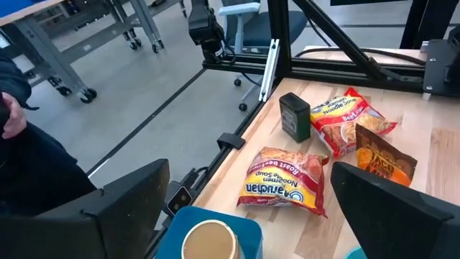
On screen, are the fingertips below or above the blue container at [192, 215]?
above
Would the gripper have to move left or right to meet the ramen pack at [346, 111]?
right
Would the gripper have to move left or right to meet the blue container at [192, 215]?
left
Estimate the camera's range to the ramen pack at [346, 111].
0.415 metres
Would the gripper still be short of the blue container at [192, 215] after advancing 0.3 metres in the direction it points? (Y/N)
N
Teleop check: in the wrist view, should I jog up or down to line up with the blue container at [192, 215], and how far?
down: 0.172 metres
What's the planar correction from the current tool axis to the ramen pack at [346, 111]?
right: 0.196 metres; down: 0.058 metres
